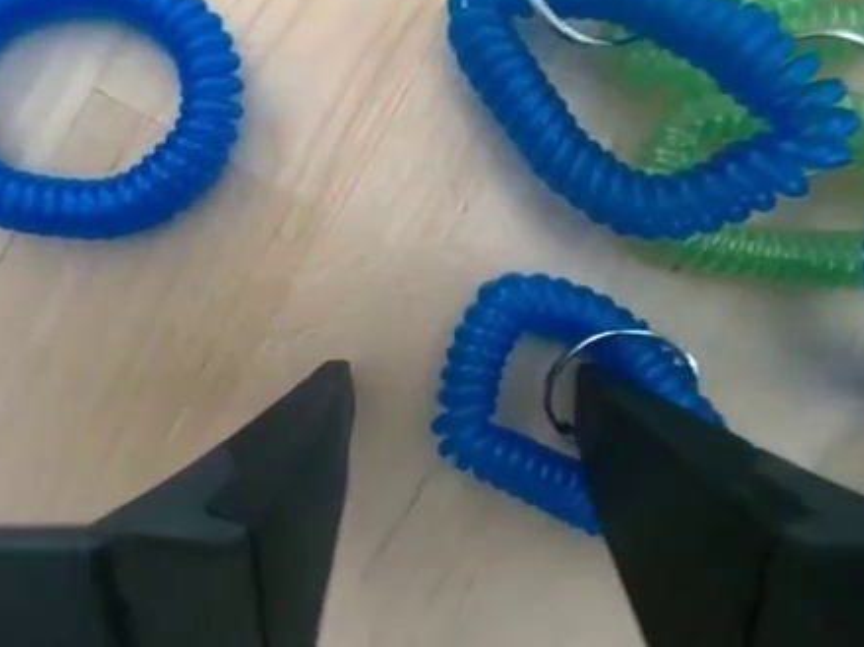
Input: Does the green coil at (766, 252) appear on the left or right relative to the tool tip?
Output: right
